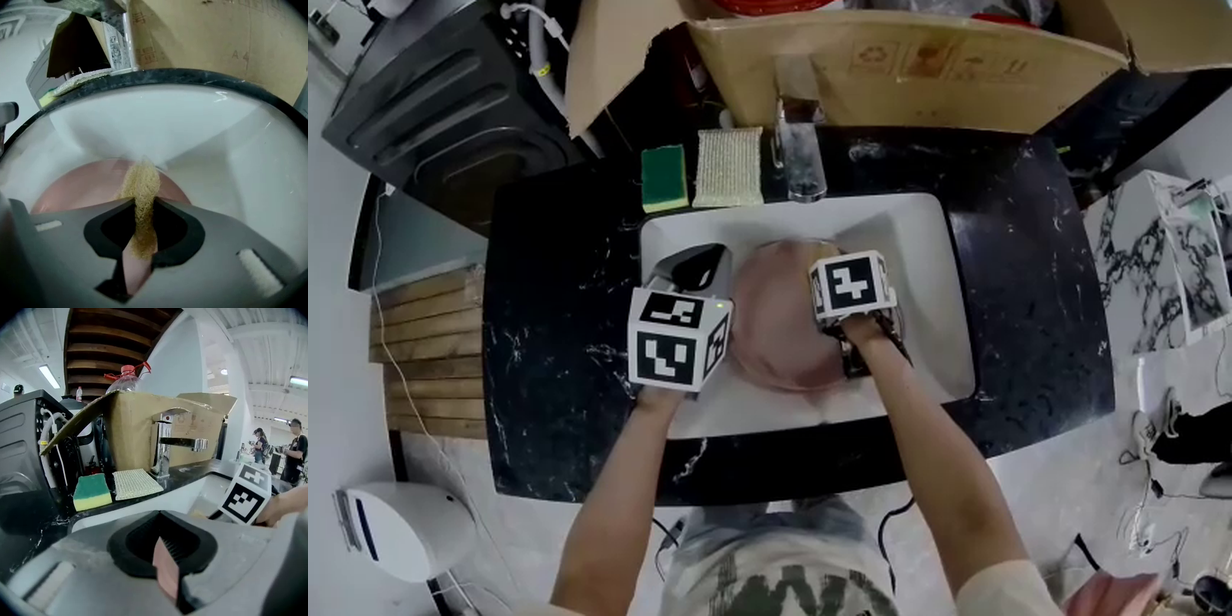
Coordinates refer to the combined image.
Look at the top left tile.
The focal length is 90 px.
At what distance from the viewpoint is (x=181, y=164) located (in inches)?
5.76

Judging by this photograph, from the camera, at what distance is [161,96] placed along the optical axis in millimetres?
91

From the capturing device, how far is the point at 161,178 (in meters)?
0.14

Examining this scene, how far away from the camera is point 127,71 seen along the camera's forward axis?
0.332 feet

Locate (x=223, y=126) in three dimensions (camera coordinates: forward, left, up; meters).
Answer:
(0.097, -0.088, 0.034)

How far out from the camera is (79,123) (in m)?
0.13

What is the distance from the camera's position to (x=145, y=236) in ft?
0.28

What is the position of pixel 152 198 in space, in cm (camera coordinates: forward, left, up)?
(9.6, 0.1, -5.0)

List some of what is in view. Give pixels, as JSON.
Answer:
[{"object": "sponge", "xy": [141, 186]}]

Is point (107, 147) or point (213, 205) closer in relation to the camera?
point (213, 205)

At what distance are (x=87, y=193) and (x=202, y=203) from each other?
0.20 m

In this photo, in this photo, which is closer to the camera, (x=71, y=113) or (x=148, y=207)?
(x=148, y=207)

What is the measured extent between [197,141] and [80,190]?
21.6 centimetres

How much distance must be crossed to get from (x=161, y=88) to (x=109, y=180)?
169 millimetres

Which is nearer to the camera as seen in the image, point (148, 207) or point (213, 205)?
point (148, 207)

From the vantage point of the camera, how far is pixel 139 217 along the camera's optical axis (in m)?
0.09

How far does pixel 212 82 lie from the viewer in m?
0.07

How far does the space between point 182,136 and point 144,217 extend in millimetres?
109
